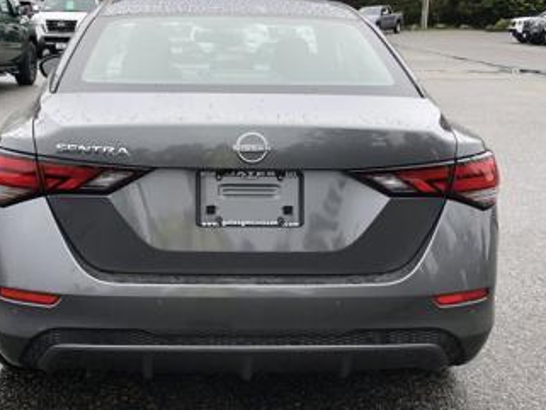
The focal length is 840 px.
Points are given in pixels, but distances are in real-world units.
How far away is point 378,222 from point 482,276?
0.42 m

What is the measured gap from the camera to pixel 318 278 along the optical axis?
2598 mm

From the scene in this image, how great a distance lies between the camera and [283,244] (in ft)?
8.41

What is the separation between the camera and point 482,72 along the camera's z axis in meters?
23.6

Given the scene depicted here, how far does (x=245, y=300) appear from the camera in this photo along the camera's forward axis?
8.35 feet

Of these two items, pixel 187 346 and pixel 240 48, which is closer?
pixel 187 346

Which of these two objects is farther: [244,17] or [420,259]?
[244,17]

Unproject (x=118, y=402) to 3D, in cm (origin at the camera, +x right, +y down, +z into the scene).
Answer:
(-60, 76, 325)

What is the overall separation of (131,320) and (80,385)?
979 mm

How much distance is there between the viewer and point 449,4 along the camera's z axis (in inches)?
2769

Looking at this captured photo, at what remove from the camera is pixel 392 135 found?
263 centimetres

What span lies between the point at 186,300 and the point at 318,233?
45cm

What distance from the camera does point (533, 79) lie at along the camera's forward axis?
21.1 m

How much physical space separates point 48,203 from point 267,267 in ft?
2.31

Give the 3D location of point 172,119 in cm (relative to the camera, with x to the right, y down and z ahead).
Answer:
(-31, -26, 255)

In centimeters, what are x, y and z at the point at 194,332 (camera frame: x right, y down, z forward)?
(-24, 39, 256)

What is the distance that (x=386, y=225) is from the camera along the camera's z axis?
262 centimetres

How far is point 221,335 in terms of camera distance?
2.58 meters

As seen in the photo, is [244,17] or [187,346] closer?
[187,346]

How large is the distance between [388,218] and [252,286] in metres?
0.47

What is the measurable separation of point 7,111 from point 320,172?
1033 cm
